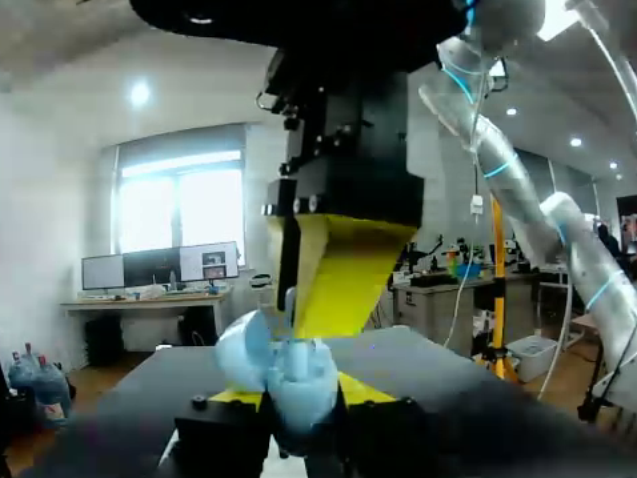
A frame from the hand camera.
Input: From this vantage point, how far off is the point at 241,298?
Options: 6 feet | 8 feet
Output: 8 feet
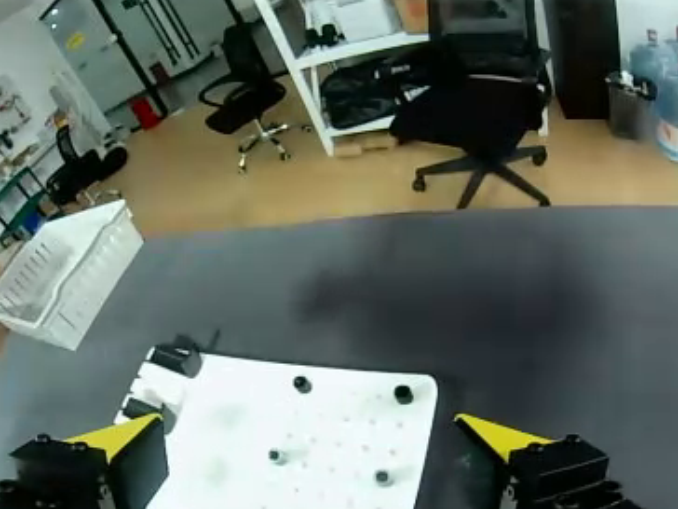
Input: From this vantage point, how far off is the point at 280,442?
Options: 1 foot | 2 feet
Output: 1 foot
